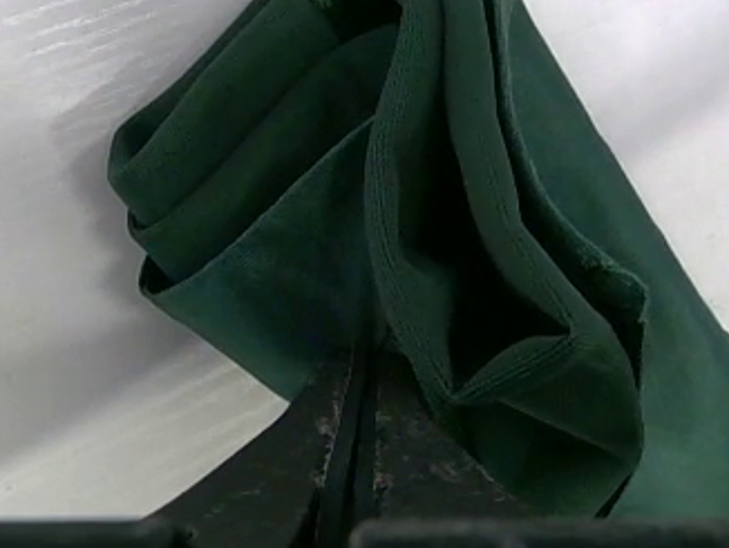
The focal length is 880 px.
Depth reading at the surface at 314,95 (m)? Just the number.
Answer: 0.139
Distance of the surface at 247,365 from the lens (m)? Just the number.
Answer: 0.148
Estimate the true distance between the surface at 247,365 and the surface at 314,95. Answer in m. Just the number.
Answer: 0.046
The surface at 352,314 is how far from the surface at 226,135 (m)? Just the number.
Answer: 0.035
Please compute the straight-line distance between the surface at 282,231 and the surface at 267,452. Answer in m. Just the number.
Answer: 0.045
